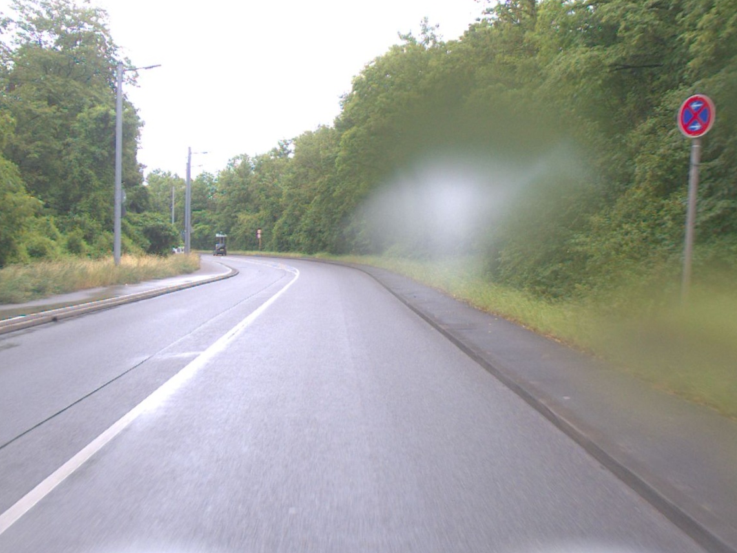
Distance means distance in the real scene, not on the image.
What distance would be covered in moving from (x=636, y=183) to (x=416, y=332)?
6.89 metres

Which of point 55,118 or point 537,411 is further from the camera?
point 55,118

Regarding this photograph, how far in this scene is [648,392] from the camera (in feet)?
33.0

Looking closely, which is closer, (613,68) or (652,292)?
(652,292)

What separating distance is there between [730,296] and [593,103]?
34.8 ft

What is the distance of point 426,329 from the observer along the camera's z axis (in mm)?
18684

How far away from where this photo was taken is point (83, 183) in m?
61.0

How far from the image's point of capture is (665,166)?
20.2 meters

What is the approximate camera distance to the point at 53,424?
8.86 m

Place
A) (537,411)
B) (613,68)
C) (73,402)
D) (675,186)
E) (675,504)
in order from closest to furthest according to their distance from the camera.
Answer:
(675,504) < (537,411) < (73,402) < (675,186) < (613,68)

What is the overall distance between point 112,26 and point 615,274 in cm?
5486

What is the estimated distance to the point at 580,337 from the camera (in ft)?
47.6

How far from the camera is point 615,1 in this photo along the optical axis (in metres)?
21.8

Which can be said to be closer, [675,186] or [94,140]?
[675,186]

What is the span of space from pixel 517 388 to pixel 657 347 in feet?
5.35

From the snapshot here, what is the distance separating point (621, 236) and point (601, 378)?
348 inches

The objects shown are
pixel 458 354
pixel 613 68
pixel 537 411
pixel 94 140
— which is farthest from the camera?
pixel 94 140

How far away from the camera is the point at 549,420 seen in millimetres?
9102

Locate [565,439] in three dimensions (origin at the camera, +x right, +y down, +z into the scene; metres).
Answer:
(1.56, 1.23, 8.31)

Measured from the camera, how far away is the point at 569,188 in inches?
953

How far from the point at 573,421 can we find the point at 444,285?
23.0 m

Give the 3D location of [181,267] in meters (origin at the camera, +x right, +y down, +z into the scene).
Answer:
(-10.42, -0.46, 57.88)

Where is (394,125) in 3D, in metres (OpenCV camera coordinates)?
(1.94, -10.97, 78.98)
